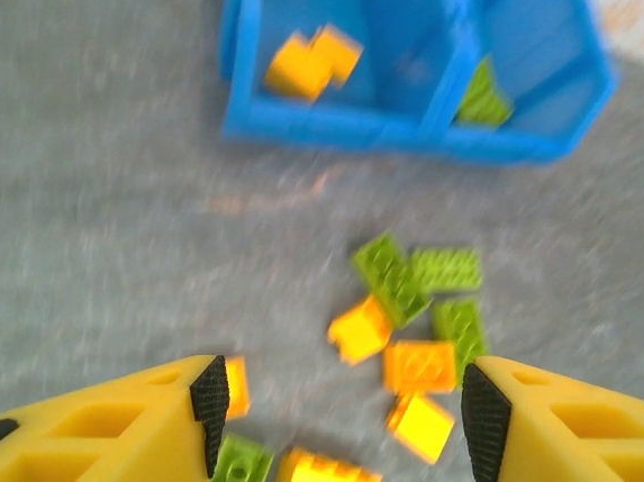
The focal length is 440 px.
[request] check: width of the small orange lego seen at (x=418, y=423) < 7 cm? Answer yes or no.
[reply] yes
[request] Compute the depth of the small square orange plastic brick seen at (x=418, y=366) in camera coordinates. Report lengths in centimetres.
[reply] around 32.0 cm
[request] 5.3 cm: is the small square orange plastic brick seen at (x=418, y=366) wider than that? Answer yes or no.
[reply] no
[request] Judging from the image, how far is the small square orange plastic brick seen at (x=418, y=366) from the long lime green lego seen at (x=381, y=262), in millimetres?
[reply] around 80 mm
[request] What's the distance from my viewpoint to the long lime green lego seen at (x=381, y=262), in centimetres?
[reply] around 33.7 cm
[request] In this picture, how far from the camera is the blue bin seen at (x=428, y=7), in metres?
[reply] around 0.326 m
